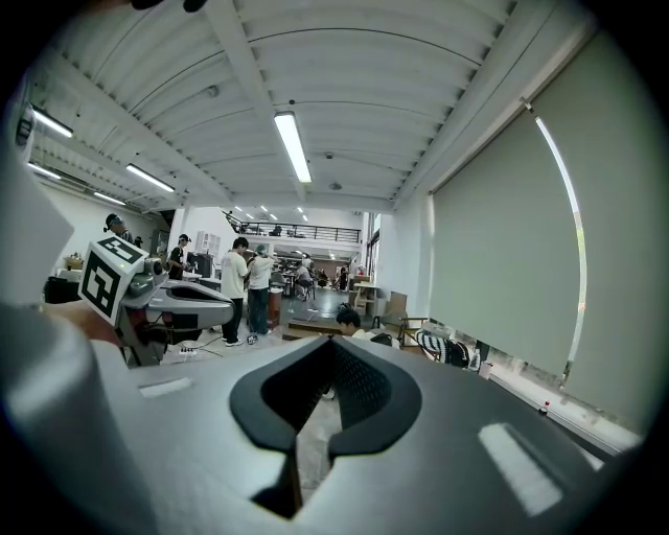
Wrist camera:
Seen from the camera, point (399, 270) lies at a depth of 2.8m.
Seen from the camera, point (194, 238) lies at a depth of 3.7m.
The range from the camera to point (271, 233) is 5.0m.
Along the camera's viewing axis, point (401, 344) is 1.7m out.
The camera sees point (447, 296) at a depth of 1.6m.
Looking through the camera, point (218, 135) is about 1.5m away.
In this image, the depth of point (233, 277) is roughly 2.2m.
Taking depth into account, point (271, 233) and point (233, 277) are 3.1m apart.
